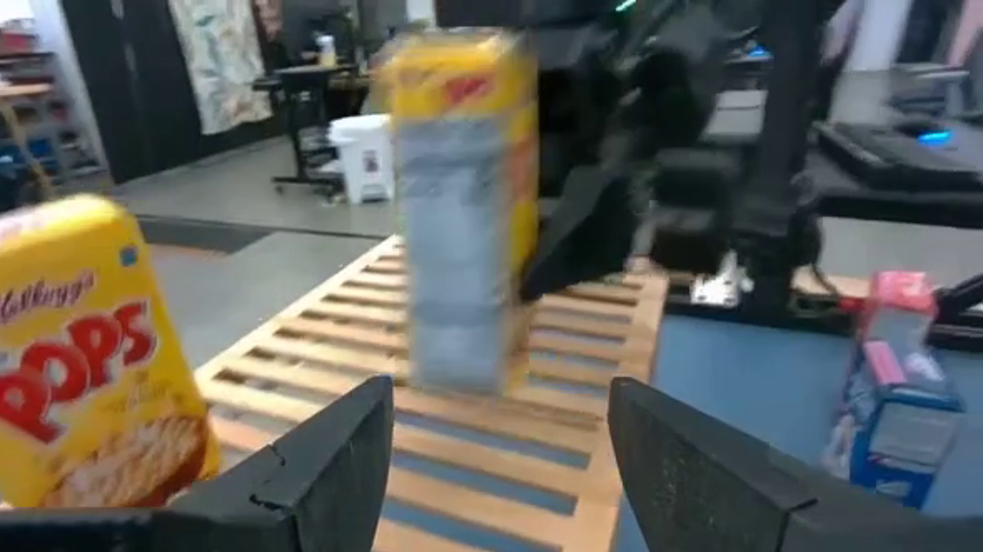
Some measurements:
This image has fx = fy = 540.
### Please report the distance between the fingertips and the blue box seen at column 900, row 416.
Distance is 363 millimeters.

